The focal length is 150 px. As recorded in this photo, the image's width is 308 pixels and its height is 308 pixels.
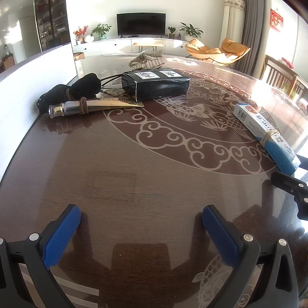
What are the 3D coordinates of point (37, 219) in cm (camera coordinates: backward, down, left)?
(-9.5, 6.1, 11.0)

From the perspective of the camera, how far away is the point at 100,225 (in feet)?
0.338

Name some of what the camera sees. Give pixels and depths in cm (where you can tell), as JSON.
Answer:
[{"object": "silver cap", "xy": [71, 108], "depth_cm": 17.3}, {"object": "white board", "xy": [1, 113]}, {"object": "black box", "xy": [156, 85], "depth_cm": 21.0}, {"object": "silver ornament", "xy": [146, 60], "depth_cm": 25.9}]

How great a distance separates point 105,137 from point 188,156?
97mm

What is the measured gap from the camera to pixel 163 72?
0.753 feet

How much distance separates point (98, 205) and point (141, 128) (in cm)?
10.6

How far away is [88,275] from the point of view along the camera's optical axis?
7.4 centimetres

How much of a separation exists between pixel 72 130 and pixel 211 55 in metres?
1.933

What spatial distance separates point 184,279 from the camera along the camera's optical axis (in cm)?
7.9

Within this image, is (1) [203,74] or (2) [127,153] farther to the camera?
(1) [203,74]

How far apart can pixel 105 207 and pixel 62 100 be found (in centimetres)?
18.1

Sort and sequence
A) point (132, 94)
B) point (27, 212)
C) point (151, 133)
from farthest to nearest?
point (132, 94) → point (151, 133) → point (27, 212)

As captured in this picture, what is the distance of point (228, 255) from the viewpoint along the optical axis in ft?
0.199

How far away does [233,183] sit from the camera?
0.449ft

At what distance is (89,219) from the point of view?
0.344 ft

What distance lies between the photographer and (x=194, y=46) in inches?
64.67

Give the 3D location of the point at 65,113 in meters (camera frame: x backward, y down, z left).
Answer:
(-0.174, -0.061, 0.123)

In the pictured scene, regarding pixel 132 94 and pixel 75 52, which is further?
pixel 75 52
